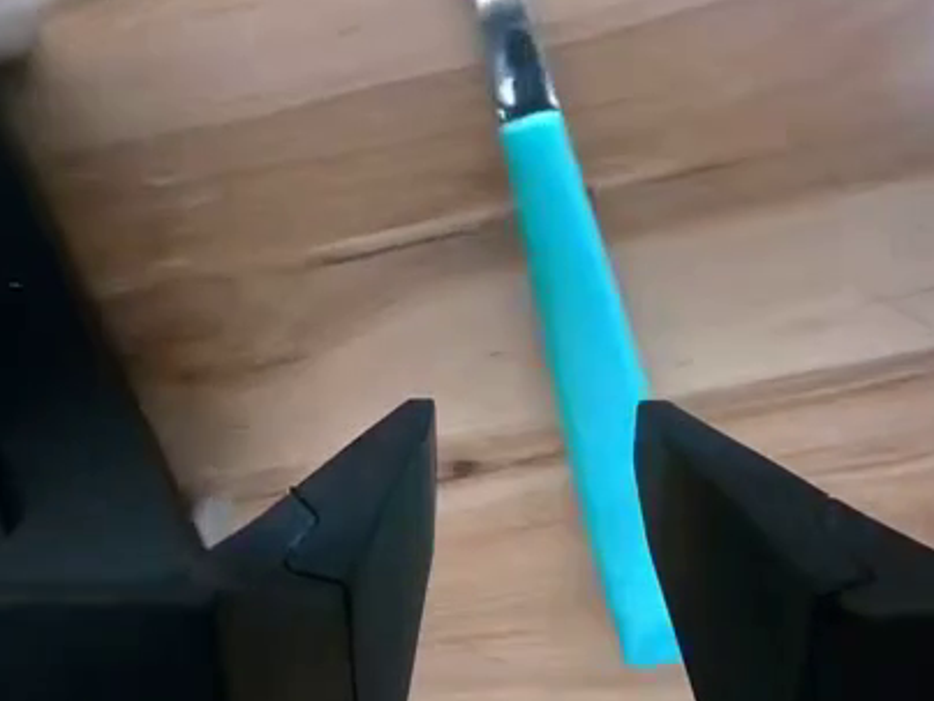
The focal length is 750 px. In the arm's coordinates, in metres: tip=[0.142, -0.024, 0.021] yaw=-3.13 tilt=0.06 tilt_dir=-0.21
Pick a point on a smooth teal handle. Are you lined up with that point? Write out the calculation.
Smooth teal handle: at (592, 357)
Spot straight below the gripper: (541, 348)
Offset right in the picture ≈ 0.009 m
Offset up in the picture ≈ 0.000 m
Picture right, in the arm's axes = (cos(yaw), sin(yaw)) = (cos(-3.13), sin(-3.13)) = (-1.000, -0.012)
Picture up, in the arm's axes = (-sin(yaw), cos(yaw)) = (0.012, -1.000)
Move = offset right · picture right + offset up · picture up = 0.009 · (-1.000, -0.012) + 0.000 · (0.012, -1.000) = (-0.009, 0.000) m
Target = tip + move = (0.142, -0.024) + (-0.009, 0.000) = (0.133, -0.024) m
Length of the move = √((-0.009)² + 0.000²) = 0.009 m
Lined up (within 0.02 m)? 0.009 < 0.02, so yes
